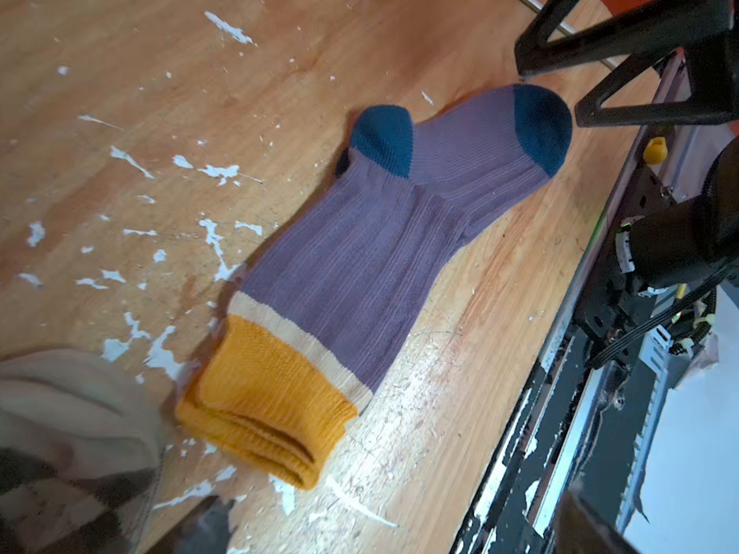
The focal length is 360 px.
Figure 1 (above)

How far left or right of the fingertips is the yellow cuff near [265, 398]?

59 mm to the left

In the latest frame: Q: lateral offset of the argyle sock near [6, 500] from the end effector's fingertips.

147 mm to the left

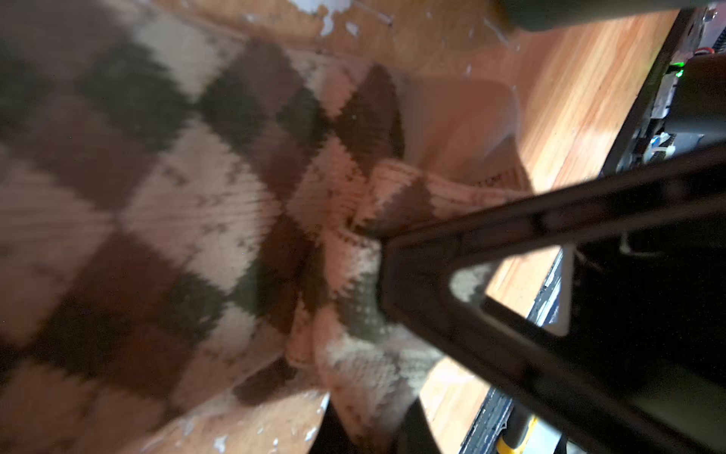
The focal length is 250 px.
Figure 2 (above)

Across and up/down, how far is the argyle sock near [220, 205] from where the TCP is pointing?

36 mm to the left and 62 mm up

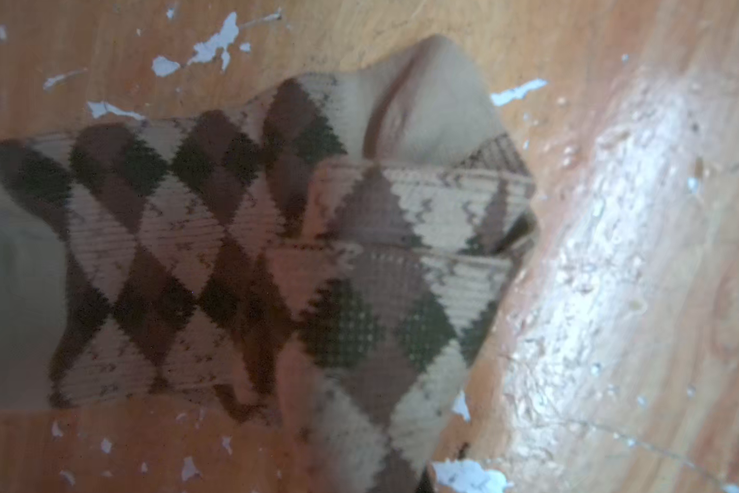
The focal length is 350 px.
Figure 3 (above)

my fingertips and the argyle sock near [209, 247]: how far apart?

71 mm

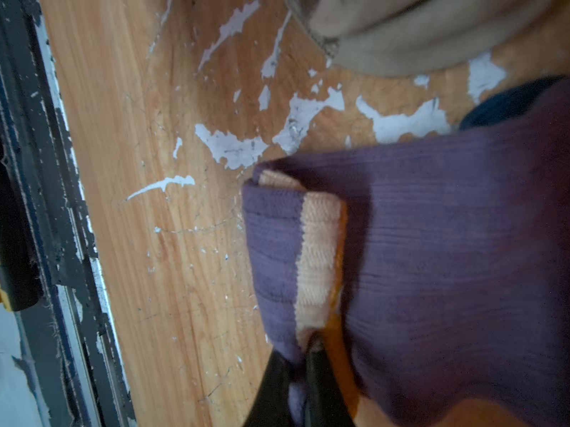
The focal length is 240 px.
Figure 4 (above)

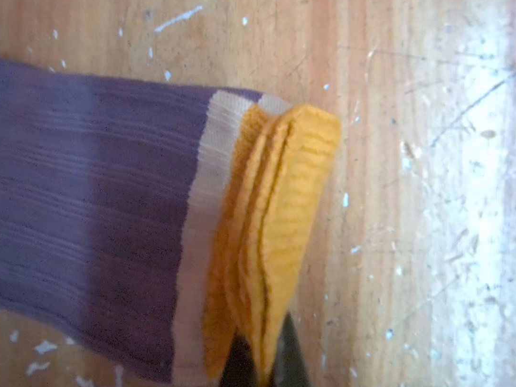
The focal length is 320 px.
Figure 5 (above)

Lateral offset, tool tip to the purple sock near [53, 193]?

78 mm to the left

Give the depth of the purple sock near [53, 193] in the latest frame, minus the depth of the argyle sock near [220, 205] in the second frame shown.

59 mm

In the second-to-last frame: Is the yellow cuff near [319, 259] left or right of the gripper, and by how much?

7 mm to the right

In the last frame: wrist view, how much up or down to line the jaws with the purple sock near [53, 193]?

18 mm up

